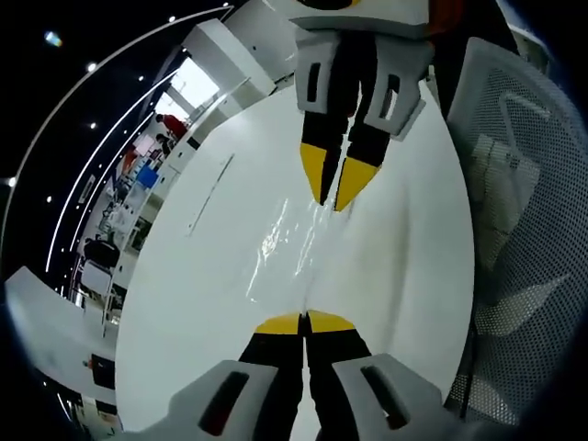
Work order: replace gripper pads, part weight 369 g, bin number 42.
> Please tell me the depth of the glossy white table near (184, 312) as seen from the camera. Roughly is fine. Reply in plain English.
33 centimeters, roughly.
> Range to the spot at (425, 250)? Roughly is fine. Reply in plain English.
Looks like 17 centimeters.
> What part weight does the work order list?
369 g
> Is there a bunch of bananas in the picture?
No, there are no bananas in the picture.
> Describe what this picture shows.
Two grippers with yellow-tipped fingers reach over a white tabletop in a room with a dark ceiling, with a gray mesh surface on the right and desks and people in the background.
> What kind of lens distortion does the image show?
The image has a strong fisheye look, with curved lines and dark corners.
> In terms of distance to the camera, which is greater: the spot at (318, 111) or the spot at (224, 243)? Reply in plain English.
The spot at (224, 243) is the farther one.
